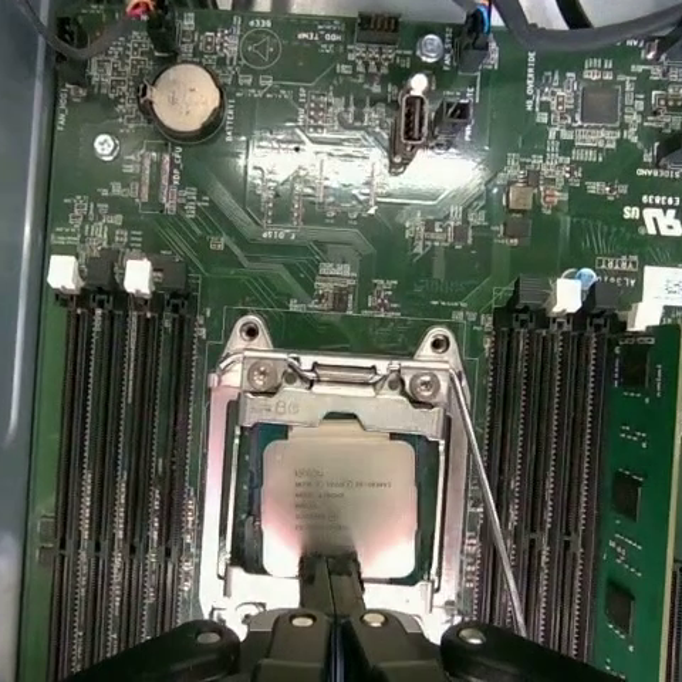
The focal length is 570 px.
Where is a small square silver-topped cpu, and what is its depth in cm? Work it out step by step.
Position in the image: (338, 493)
Edges: (262, 499), (417, 499)
Apparent span = 417 - 262 = 155 px
Real span ≈ 4.3 cm
Depth = focal length · real span / apparent span = 570 · 4.3 / 155 = 15.8 cm
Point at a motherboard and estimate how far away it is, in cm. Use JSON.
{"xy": [328, 228], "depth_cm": 16.7}
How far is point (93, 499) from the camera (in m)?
0.163
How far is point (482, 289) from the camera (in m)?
0.166
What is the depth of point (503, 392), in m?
0.164
